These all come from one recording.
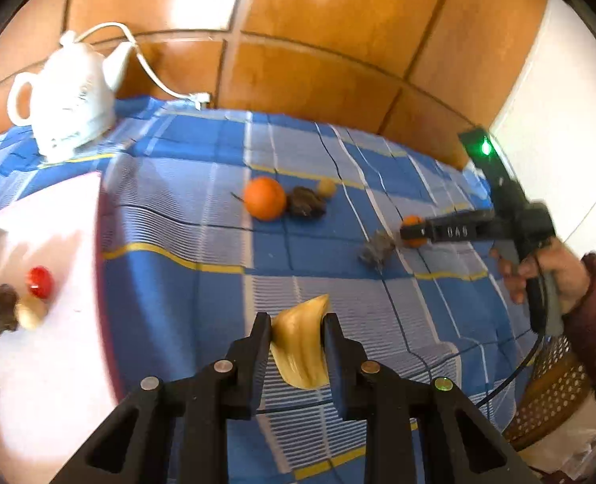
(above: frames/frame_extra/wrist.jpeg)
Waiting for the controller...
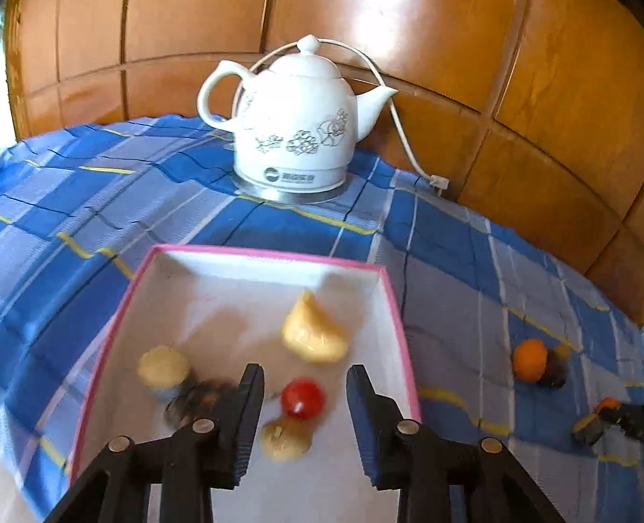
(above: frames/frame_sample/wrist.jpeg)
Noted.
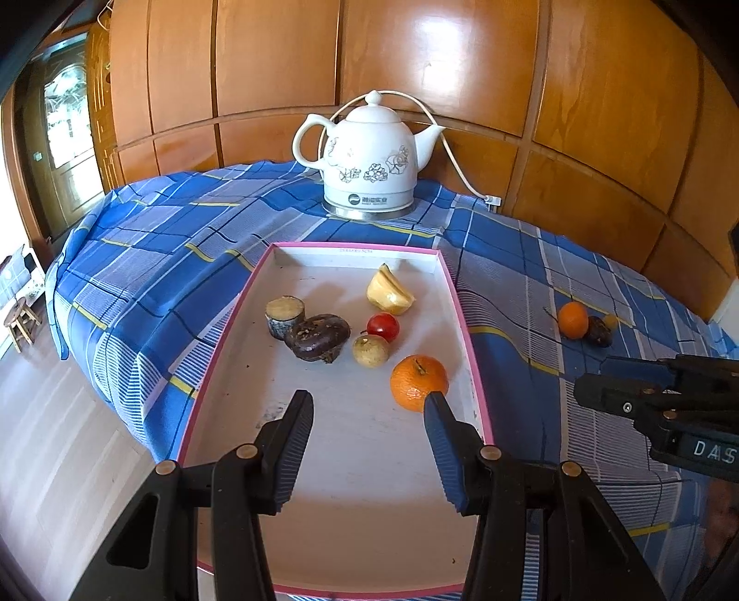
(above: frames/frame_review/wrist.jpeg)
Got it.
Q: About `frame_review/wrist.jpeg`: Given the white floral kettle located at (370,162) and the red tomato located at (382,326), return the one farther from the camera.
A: Between the white floral kettle located at (370,162) and the red tomato located at (382,326), the more distant from the lens is the white floral kettle.
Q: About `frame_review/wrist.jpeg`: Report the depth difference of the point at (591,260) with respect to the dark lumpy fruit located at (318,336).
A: The offset in depth of the point at (591,260) relative to the dark lumpy fruit located at (318,336) is 20.8 cm.
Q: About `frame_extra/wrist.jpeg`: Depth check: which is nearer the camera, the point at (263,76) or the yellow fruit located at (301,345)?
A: Between the point at (263,76) and the yellow fruit located at (301,345), the one more in the foreground is the yellow fruit located at (301,345).
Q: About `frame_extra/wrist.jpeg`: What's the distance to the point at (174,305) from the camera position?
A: Looking through the camera, the point at (174,305) is about 14.2 cm away.
